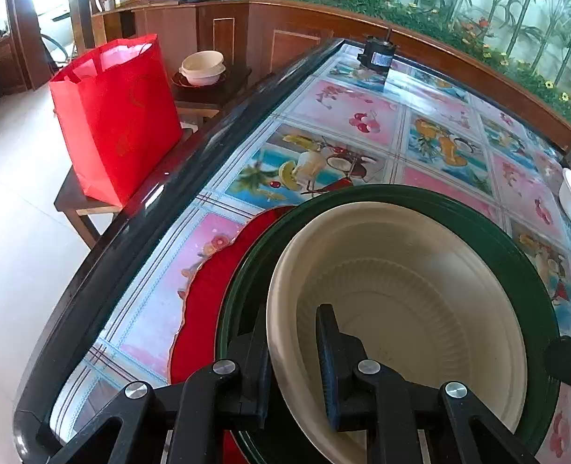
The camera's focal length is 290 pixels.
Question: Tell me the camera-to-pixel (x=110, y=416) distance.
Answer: 51 millimetres

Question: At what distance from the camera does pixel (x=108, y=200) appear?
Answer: 538 millimetres

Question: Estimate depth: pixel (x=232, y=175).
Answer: 247 millimetres

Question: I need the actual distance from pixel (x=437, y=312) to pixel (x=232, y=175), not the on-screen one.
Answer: 194 millimetres

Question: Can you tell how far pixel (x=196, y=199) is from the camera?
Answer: 228 millimetres

